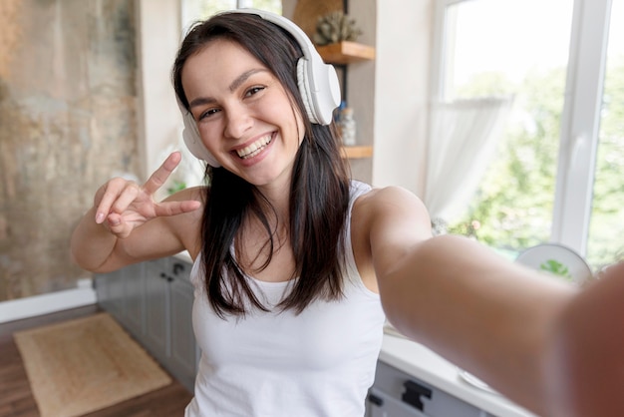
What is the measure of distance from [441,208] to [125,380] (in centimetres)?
210

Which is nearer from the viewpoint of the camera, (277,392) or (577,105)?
(277,392)

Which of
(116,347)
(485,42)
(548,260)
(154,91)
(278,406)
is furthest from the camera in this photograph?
(154,91)

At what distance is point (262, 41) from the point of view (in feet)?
2.20

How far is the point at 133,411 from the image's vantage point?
211 cm

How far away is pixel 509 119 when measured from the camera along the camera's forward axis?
144cm

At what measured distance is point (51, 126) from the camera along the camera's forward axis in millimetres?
3111

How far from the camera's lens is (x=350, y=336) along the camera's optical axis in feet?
2.26

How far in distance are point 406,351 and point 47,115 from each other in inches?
130

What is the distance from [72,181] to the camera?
3.23 meters

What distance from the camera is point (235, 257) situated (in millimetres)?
785

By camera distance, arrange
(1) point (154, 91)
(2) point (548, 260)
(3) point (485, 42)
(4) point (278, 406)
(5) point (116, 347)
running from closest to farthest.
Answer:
(4) point (278, 406) → (2) point (548, 260) → (3) point (485, 42) → (5) point (116, 347) → (1) point (154, 91)

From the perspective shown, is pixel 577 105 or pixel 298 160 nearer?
pixel 298 160

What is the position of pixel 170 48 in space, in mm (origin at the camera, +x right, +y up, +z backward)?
(-1222, 1386, -3381)

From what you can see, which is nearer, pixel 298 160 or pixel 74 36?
pixel 298 160

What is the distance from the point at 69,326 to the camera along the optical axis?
3057 millimetres

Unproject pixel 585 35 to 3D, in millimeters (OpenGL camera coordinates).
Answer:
(882, 558, -1258)

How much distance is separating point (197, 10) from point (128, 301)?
93.5 inches

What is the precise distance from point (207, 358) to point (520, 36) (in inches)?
58.2

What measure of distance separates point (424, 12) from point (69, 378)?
2794mm

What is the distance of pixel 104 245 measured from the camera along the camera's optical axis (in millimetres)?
847

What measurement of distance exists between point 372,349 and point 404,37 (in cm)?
135

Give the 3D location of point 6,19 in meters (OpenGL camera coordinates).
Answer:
(-2.25, 1.39, -2.87)
